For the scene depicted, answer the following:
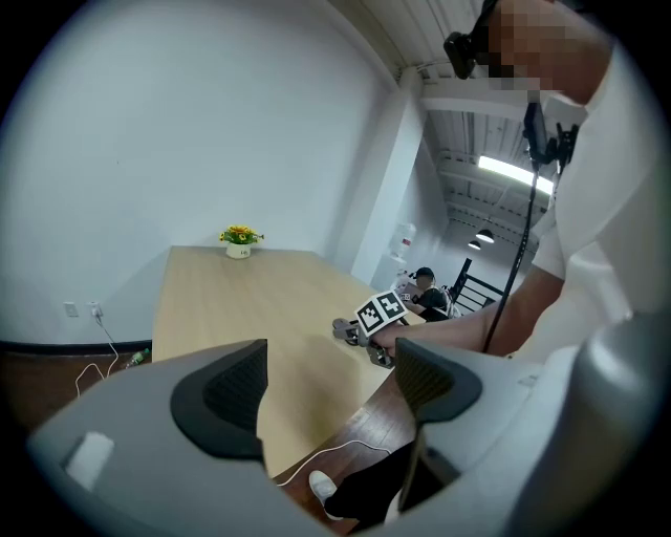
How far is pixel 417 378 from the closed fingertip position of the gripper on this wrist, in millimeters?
57

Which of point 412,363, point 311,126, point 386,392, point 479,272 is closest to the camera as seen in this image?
point 412,363

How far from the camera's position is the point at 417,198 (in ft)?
8.336

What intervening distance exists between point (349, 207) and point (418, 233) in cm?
239.6

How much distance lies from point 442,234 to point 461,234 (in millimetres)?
596

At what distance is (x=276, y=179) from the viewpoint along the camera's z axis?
0.877 m

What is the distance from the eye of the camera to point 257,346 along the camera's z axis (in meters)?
0.073

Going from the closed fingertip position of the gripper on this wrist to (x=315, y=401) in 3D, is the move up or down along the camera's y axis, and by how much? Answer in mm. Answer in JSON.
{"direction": "down", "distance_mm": 221}

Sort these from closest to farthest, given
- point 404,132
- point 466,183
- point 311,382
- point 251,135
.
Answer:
1. point 311,382
2. point 251,135
3. point 404,132
4. point 466,183

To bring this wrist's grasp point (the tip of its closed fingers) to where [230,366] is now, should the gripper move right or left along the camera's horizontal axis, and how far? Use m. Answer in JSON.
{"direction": "left", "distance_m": 0.051}

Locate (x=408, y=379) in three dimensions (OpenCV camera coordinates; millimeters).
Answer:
(39, 61, 70)

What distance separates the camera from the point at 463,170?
2.368 meters

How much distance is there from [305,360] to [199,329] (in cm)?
28.2

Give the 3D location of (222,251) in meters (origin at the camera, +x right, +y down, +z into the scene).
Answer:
(-0.639, -0.087, 0.780)

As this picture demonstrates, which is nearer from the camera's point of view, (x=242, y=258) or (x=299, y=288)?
(x=299, y=288)

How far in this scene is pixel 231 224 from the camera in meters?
0.808

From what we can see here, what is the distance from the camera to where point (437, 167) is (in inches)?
105.67

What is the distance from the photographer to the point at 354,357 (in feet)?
1.355

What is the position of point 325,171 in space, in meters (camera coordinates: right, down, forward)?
(-0.080, -0.719, 1.090)

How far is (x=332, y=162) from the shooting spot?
3.589 feet

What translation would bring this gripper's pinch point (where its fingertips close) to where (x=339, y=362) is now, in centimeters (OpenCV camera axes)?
(0.0, 20.0, 27.0)

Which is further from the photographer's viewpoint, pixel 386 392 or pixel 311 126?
pixel 386 392

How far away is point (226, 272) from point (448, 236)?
5.597 metres

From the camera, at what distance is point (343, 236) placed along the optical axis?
5.027ft

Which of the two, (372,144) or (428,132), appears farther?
(428,132)

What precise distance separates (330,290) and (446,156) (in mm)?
3631

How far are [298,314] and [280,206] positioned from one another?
0.764 meters
